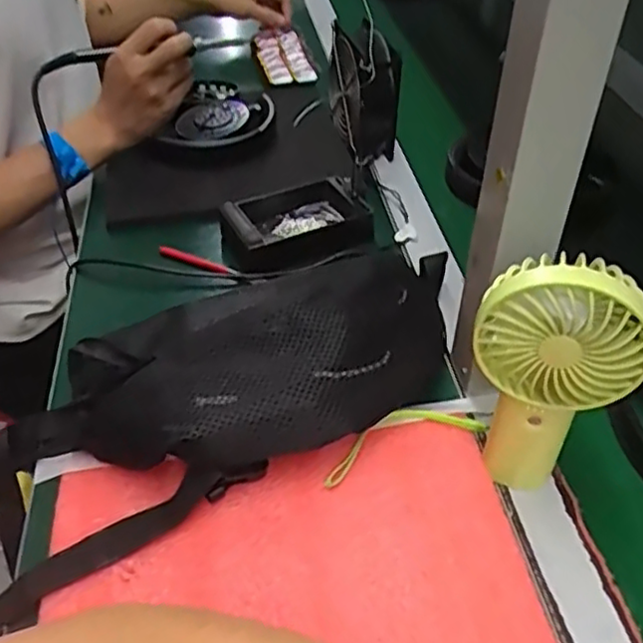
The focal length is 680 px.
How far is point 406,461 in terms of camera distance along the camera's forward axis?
44.2cm

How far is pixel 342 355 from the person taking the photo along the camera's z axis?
0.458 meters

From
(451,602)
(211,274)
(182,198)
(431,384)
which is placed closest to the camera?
(451,602)

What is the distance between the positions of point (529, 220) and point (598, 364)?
0.094 metres

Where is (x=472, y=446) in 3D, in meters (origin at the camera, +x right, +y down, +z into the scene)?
(0.101, 0.083, 0.454)

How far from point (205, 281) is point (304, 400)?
21.1 centimetres

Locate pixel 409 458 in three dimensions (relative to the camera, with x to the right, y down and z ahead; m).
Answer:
(0.057, 0.089, 0.444)

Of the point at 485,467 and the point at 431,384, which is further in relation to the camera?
the point at 431,384

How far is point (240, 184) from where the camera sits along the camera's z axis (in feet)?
2.465

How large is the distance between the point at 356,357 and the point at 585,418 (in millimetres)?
163

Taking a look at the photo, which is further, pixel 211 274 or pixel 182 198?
pixel 182 198

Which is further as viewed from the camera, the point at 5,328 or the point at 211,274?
the point at 5,328

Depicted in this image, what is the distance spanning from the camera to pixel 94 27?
1069 millimetres

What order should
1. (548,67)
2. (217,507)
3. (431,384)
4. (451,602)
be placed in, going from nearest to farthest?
(548,67)
(451,602)
(217,507)
(431,384)

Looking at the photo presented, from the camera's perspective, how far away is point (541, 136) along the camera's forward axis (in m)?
0.360

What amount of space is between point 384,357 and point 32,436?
25.2cm

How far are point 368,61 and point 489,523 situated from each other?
0.478 metres

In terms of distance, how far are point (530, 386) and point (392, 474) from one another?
0.365 feet

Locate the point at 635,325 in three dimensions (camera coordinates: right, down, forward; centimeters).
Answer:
(15.3, 0.2, 33.1)

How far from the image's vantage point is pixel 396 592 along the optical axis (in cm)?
37.7

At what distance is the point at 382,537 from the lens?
0.403 metres

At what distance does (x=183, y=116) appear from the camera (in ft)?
2.494

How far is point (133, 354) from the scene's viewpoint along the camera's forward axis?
463 mm
